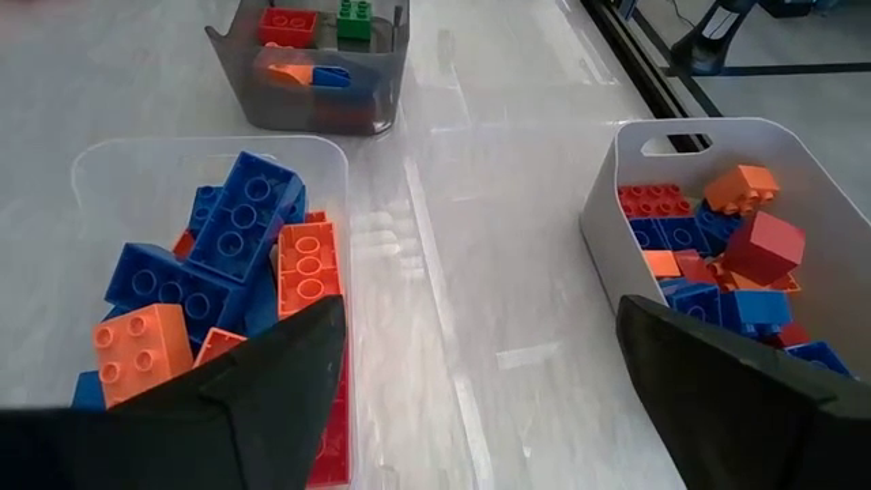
what in-plane offset gets the end effector aligned with the orange block at (140, 339) in the wrist cam view
Answer in centimetres.
Left: 14.4 cm, down: 5.3 cm
Where is the red block at (766, 244) left-right relative to the gripper fingers, and how far, in centimetres?
Right: 19.3 cm
Which way is the blue block at (261, 191) from the fingertips, left or right, and how far, in centimetres?
Left: 10.7 cm
gripper pushed 5.7 cm where it points... still short of the orange block at (140, 339)? Return a boolean.
True
Let me know the depth of the blue block at (261, 191). Answer in centimetres.
24.2 cm
